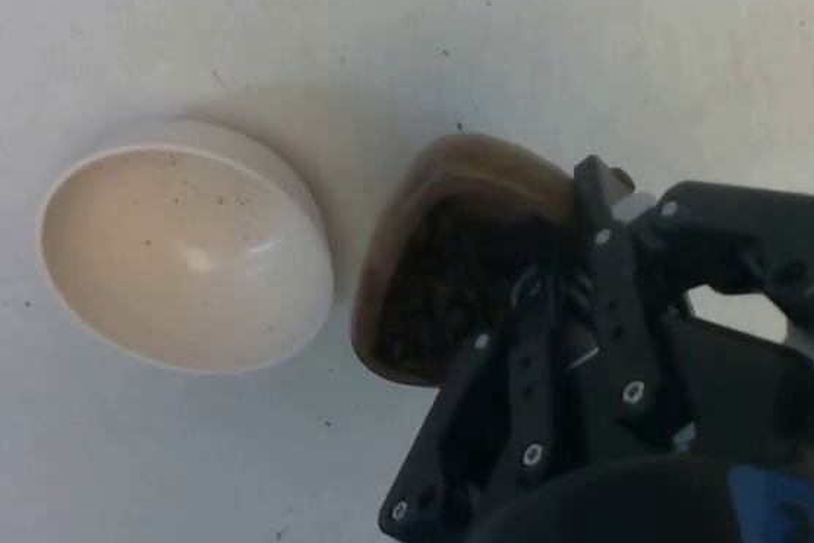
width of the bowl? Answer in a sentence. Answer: To fit around the bowl, the fingers should spread 0.118 m.
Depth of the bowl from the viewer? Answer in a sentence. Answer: The camera sees the bowl at a depth of 0.420 m.
